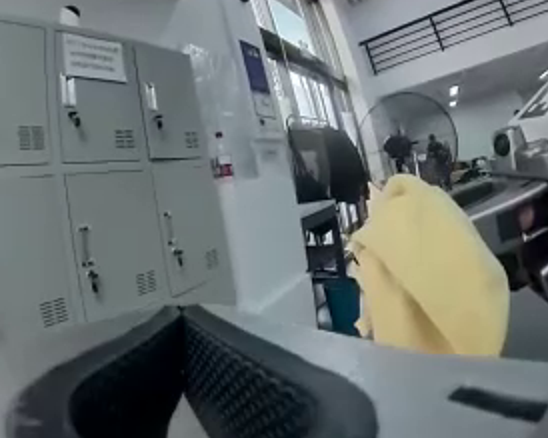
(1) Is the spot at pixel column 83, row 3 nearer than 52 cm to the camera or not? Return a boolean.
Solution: false
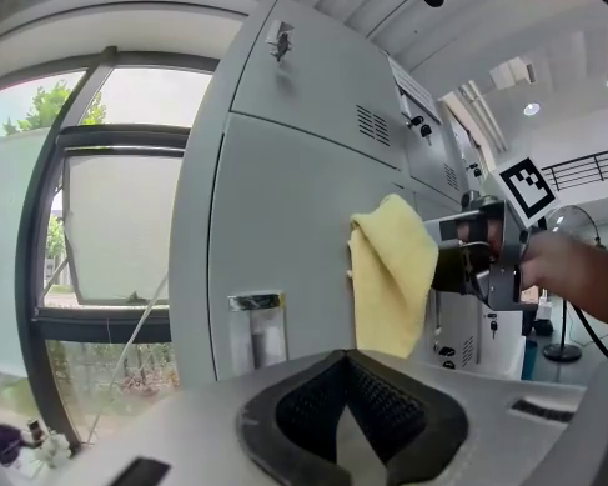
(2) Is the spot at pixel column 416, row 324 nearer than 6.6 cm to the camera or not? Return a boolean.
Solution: false
